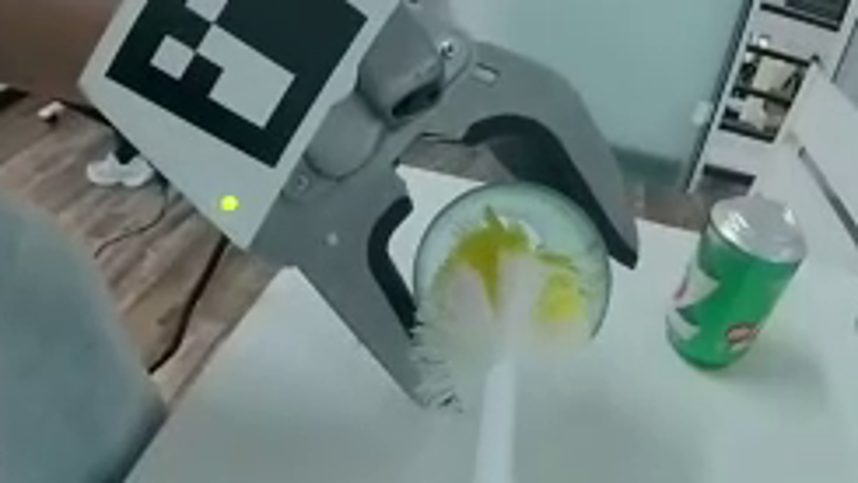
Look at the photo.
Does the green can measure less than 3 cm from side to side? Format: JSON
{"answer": false}

